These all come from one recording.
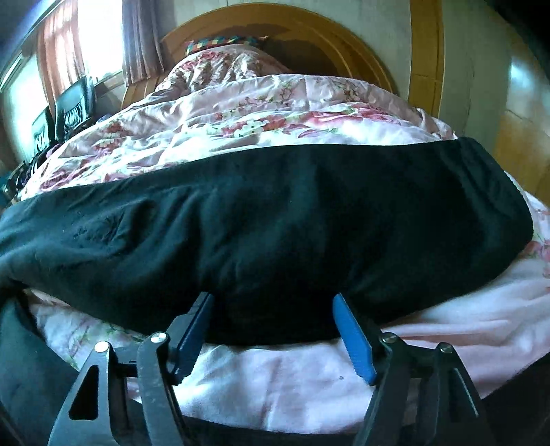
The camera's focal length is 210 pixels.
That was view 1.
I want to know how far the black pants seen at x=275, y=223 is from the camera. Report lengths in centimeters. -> 12.1 centimeters
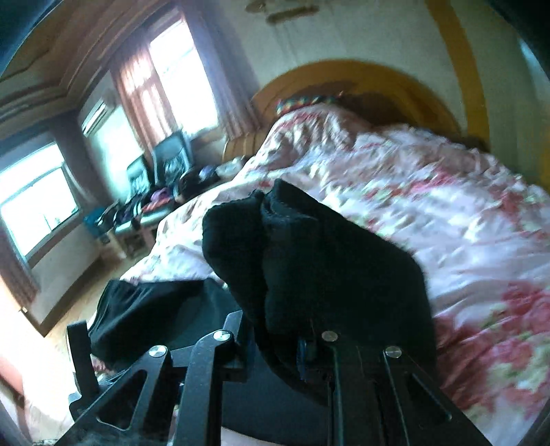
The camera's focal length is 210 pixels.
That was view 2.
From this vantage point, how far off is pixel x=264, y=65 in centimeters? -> 138.0 centimeters
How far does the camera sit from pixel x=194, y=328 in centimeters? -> 31.7 centimeters
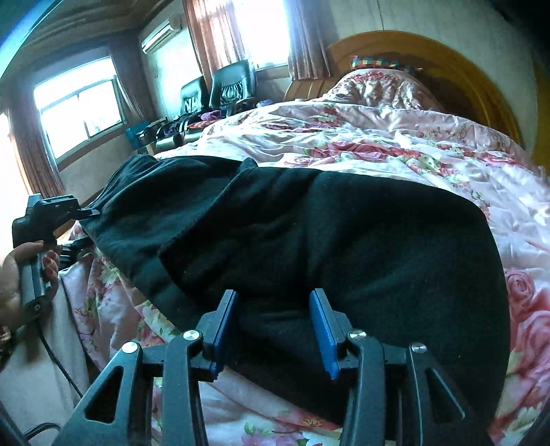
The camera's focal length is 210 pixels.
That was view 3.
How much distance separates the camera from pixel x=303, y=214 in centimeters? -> 16.2 centimeters
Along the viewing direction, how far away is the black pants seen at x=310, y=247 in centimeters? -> 14.7 centimeters
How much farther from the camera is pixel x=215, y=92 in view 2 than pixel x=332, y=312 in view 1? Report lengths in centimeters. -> 139.3 centimeters
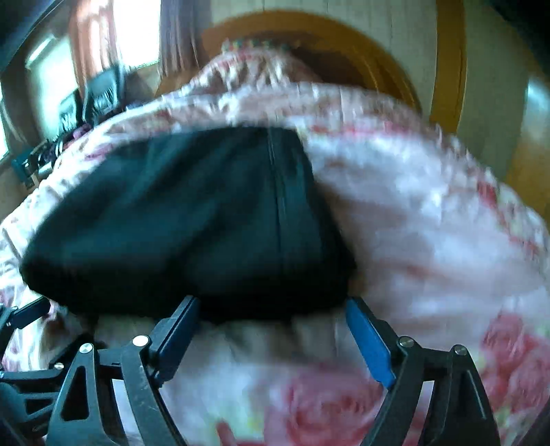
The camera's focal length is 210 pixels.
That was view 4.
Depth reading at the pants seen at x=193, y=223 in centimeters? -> 12.6 centimeters
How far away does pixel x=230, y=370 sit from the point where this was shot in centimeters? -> 10.2 centimeters
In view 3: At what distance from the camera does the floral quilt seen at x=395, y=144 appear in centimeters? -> 36.9 centimeters
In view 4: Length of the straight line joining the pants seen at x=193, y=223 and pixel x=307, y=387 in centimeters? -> 11.8 centimeters
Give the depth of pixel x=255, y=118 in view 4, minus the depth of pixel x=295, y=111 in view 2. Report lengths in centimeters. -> -89.6 centimeters
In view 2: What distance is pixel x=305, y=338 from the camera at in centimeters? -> 8.2 centimeters
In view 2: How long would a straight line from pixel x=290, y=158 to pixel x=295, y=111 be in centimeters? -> 51.0 centimeters
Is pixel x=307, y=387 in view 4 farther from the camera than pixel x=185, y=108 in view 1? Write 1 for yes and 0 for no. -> 0
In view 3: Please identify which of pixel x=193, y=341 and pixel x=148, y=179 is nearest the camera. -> pixel x=193, y=341
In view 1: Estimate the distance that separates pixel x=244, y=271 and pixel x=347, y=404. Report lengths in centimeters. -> 8.3 centimeters
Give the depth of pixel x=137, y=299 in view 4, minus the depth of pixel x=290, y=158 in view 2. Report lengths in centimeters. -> -103.3 centimeters
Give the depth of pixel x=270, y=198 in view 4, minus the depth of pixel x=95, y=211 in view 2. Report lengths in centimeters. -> -232.9 centimeters
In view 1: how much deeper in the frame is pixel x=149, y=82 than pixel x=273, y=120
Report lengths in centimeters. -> 80.4 centimeters
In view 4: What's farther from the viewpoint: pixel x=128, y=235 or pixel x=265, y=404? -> pixel x=128, y=235
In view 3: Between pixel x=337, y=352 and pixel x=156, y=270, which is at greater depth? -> pixel x=156, y=270
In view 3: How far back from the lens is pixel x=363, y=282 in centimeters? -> 12.7 centimeters
